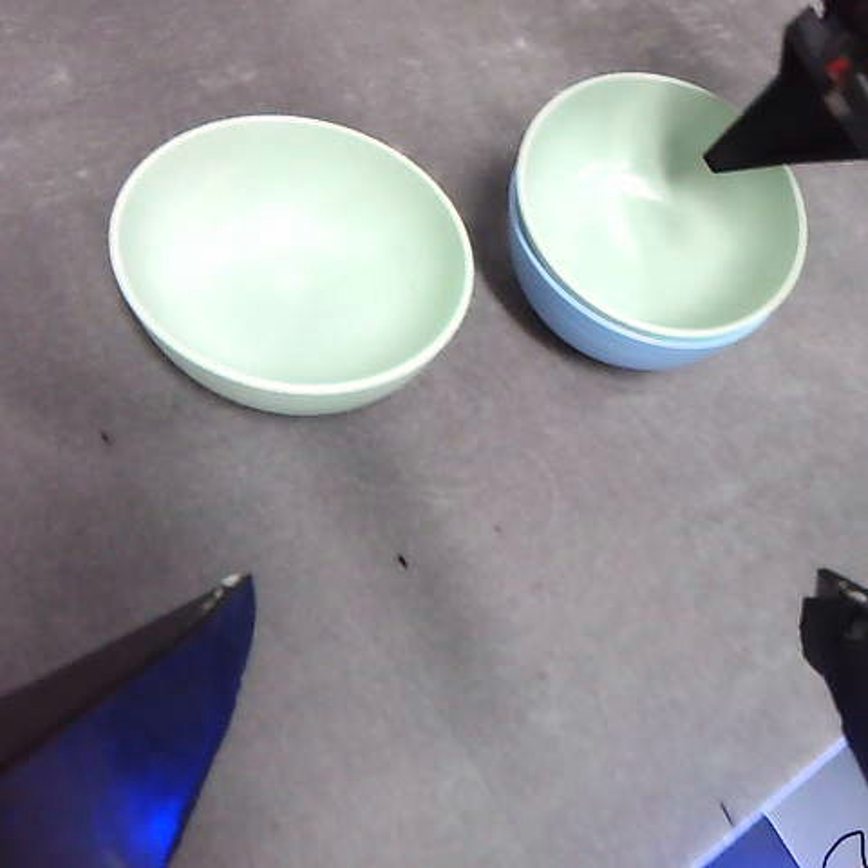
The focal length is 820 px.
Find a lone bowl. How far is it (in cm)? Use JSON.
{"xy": [290, 257], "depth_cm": 37.6}
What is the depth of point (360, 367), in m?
0.359
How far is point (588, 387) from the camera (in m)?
0.403
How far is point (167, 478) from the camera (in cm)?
32.3
